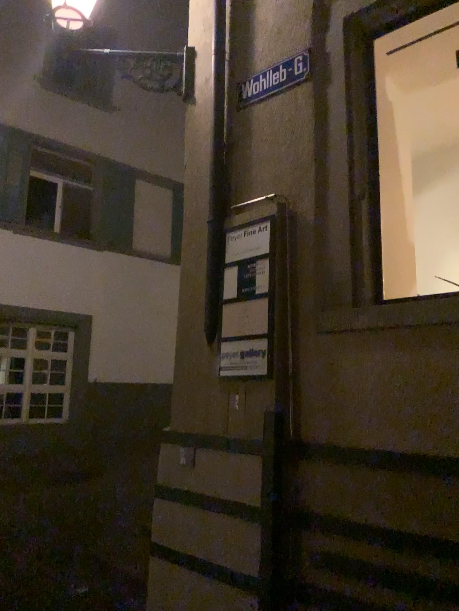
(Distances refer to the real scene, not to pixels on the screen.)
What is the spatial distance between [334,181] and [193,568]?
242 centimetres

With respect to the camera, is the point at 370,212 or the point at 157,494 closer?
the point at 370,212

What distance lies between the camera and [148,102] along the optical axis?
3.93m

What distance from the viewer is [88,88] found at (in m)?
3.91

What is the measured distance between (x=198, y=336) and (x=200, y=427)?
58cm

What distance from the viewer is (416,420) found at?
2.45 metres

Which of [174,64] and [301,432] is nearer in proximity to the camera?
[301,432]

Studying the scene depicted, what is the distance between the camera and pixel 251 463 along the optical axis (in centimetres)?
289

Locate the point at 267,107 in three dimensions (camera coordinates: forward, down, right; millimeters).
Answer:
(3375, -1269, 259)

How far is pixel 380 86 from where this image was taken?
3.51 metres

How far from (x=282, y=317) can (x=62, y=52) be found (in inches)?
109

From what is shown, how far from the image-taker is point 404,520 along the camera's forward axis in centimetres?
240

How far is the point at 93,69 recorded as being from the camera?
12.9 feet

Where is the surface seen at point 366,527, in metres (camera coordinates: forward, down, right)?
(2.48, 1.11, 0.67)

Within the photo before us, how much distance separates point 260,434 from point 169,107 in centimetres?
255

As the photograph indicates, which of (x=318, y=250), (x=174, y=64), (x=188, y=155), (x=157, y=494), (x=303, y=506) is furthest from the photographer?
(x=174, y=64)

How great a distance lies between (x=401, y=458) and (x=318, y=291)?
991 millimetres

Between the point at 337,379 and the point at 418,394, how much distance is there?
1.43 ft

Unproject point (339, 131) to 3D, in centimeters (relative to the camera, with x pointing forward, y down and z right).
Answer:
(302, -99, 66)

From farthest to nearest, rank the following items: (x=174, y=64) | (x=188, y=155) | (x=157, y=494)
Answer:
(x=174, y=64)
(x=188, y=155)
(x=157, y=494)

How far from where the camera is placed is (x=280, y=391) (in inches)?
112

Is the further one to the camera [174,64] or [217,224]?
[174,64]

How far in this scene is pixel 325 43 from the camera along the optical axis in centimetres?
319
